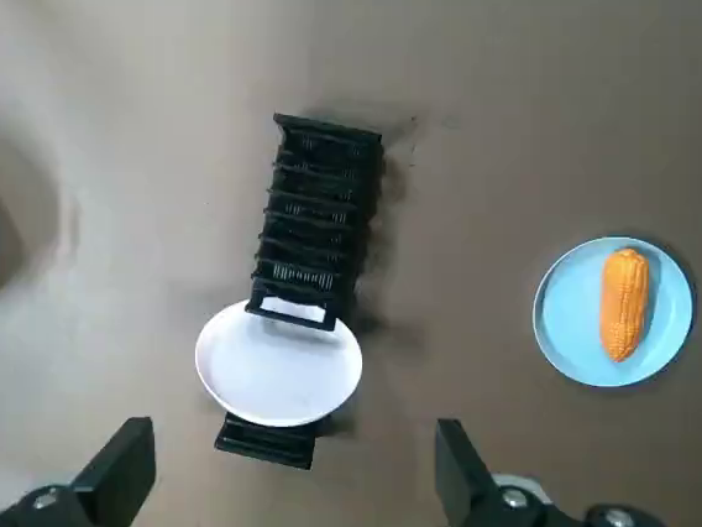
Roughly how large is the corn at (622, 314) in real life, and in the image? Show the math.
Physical span ≈ 13.7 cm
Edge pixels: (620, 360), (627, 249)
Span in the image = √((627 − 620)² + (360 − 249)²) = 111 px
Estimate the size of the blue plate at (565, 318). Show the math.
Physical span ≈ 18.9 cm
Edge pixels: (556, 367), (668, 255)
Span in the image = √((668 − 556)² + (367 − 255)²) = 158 px
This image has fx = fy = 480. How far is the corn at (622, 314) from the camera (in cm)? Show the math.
Distance from the camera = focal length × physical span / span in the image = 480 × 13.7 / 111 = 59.2 cm
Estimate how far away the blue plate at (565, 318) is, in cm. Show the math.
Distance from the camera = focal length × physical span / span in the image = 480 × 18.9 / 158 = 57.4 cm
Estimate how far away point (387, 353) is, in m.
0.627
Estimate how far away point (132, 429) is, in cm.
13.1
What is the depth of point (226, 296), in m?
0.634
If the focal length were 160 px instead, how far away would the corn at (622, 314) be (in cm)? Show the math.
Distance from the camera = focal length × physical span / span in the image = 160 × 13.7 / 111 = 19.7 cm
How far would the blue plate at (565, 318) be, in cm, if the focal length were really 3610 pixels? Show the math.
Distance from the camera = focal length × physical span / span in the image = 3610 × 18.9 / 158 = 431.8 cm
